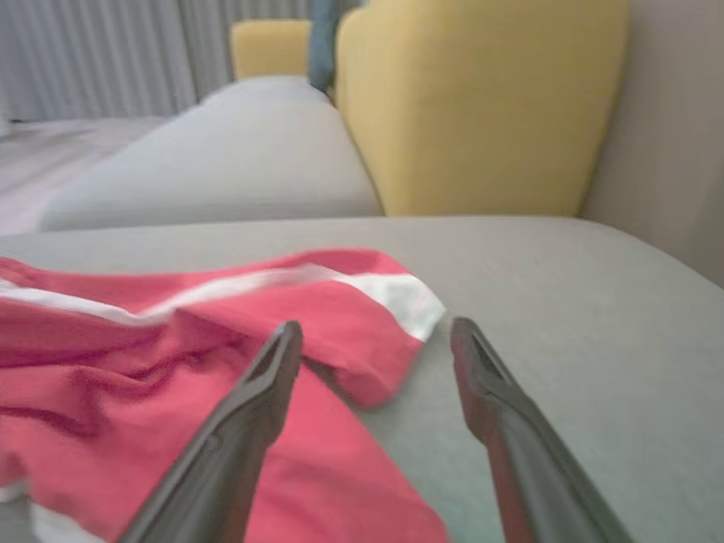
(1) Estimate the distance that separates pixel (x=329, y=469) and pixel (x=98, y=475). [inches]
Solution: The distance is about 3.9 in.
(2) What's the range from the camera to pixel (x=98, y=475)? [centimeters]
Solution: About 15.0 cm from the camera.
